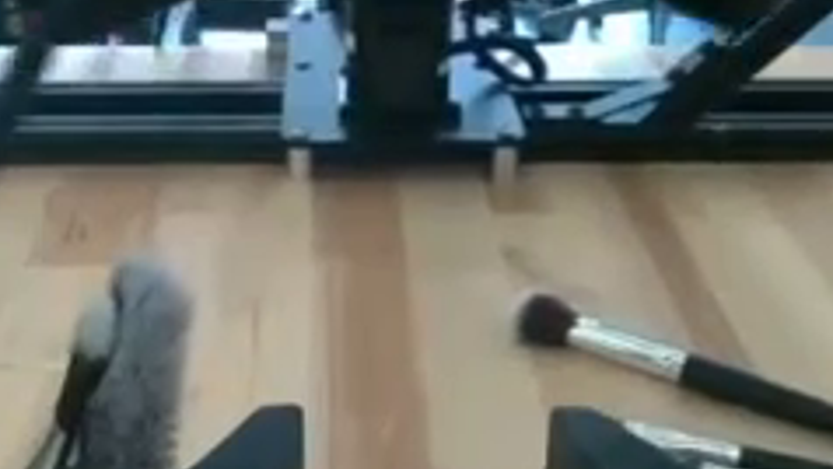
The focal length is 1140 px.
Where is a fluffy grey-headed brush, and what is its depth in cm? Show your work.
Pixel: (131, 418)
Edge pixels: (89, 408), (177, 429)
Apparent span = √((177 − 89)² + (429 − 408)²) = 90 px
Actual span ≈ 1.8 cm
Distance = focal length × actual span / apparent span = 1140 × 1.8 / 90 = 22.8 cm
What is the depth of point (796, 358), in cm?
44.2
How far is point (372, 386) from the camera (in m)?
0.428
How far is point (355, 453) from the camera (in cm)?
39.5
